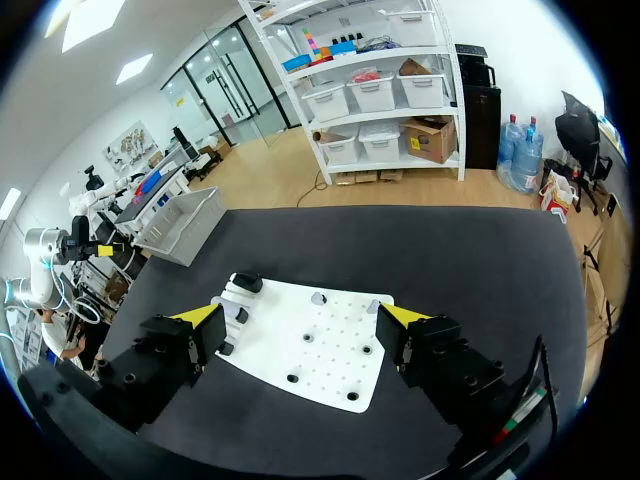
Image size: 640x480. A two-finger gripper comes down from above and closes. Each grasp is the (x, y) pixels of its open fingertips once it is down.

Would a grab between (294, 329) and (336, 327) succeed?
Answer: No

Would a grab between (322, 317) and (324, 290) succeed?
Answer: Yes

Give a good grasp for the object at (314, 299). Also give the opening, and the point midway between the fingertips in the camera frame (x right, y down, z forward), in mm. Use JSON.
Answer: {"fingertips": [[310, 311], [332, 295]], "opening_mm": 38, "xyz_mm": [19, 97, 281]}

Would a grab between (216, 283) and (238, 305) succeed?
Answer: No

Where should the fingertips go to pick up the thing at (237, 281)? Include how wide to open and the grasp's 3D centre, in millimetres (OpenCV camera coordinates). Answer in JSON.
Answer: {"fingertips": [[237, 298], [254, 269]], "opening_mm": 62, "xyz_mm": [-108, 90, 357]}

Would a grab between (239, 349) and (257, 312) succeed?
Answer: No

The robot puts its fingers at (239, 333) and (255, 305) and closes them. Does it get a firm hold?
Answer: Yes

